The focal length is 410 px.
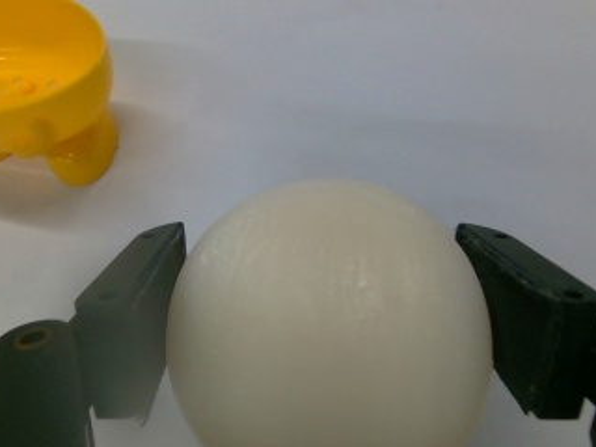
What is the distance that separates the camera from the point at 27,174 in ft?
0.63

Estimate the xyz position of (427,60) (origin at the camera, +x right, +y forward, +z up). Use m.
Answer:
(0.067, 0.210, 0.084)

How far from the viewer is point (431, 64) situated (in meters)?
0.21

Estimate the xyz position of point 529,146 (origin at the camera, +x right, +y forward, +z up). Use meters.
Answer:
(0.101, 0.179, 0.034)

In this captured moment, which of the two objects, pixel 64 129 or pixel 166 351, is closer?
pixel 166 351

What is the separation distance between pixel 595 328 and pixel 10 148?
0.19 meters

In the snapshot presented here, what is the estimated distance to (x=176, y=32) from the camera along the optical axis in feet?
0.77

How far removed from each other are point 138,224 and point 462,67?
0.17 m

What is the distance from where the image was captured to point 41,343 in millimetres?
61

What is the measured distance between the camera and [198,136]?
19.6 centimetres

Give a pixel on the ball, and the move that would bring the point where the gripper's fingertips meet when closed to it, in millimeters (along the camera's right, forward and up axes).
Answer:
(328,317), offset (0, -46, -7)

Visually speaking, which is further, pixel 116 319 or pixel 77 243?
pixel 77 243

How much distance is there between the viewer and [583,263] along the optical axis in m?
0.15

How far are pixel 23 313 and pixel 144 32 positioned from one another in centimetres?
17.1

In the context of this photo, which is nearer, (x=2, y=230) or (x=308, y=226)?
(x=308, y=226)

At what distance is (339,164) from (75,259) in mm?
122

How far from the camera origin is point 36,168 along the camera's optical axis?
0.20m

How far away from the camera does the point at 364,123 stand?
192mm

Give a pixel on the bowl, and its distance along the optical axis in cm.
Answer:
[2, 79], 19.2 cm
